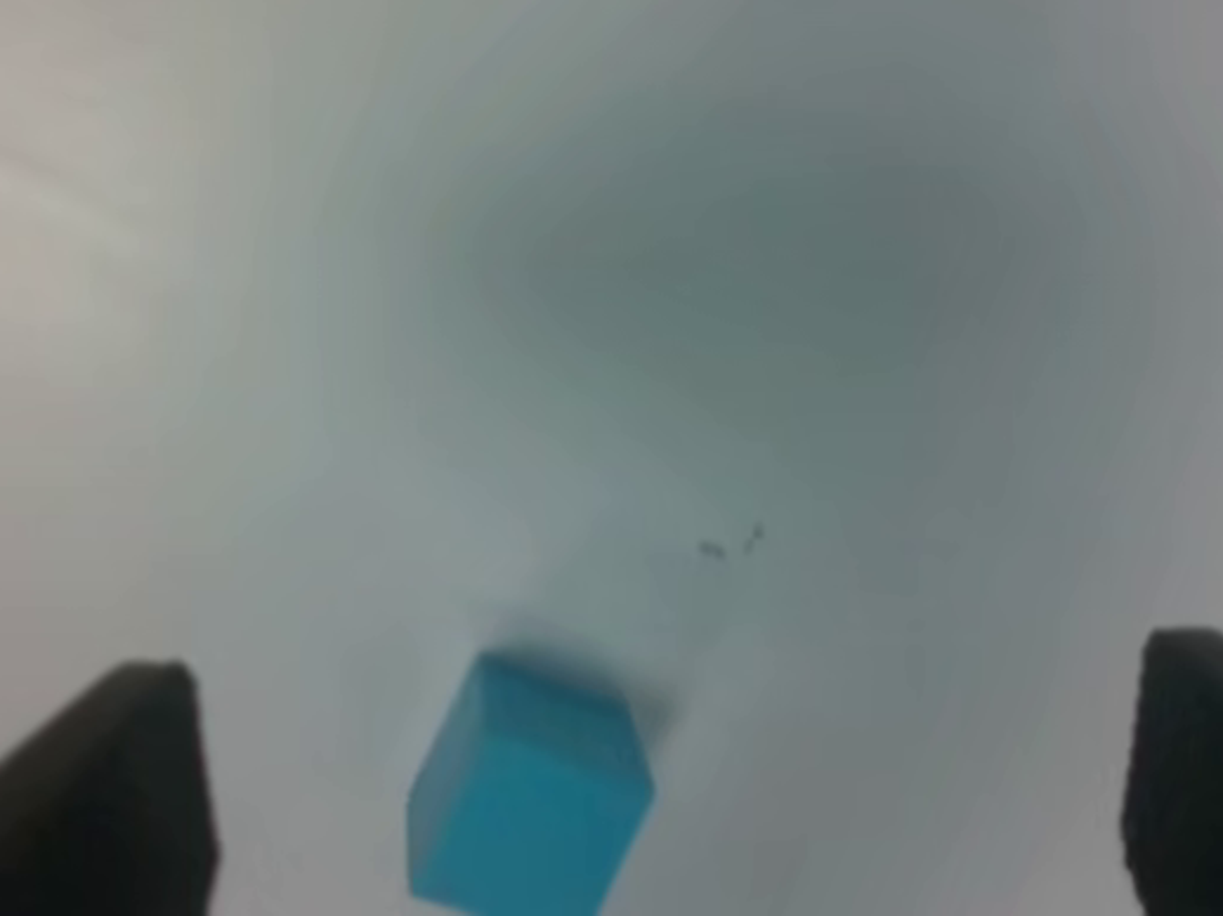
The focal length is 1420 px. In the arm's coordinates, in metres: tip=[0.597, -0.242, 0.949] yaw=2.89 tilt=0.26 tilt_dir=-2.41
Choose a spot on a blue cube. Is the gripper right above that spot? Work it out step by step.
Blue cube: pixel (532, 787)
Where the gripper would land: (483, 341)
Offset right in the picture ≈ 0.006 m
Offset up in the picture ≈ -0.089 m
Picture right, in the arm's axes = (cos(yaw), sin(yaw)) = (cos(2.89), sin(2.89)) = (-0.969, 0.249)
Picture up, in the arm's axes = (-sin(yaw), cos(yaw)) = (-0.249, -0.969)
Move = offset right × picture right + offset up × picture up = 0.006 × (-0.969, 0.249) + (-0.089) × (-0.249, -0.969) = (0.016, 0.088) m
Target = tip + move = (0.597, -0.242) + (0.016, 0.088) = (0.613, -0.154) m
Length of the move = √(0.016² + 0.088²) = 0.089 m
Lined up (within 0.02 m)? 0.089 ≥ 0.02, so no
